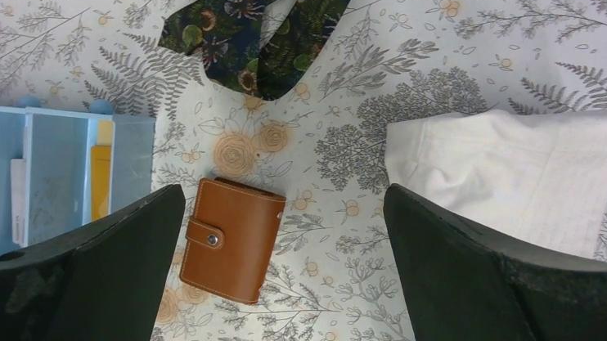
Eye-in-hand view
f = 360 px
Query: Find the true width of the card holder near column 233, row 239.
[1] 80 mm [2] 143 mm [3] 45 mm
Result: 1
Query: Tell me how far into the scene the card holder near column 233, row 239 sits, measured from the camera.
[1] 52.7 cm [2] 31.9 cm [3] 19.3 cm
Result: 2
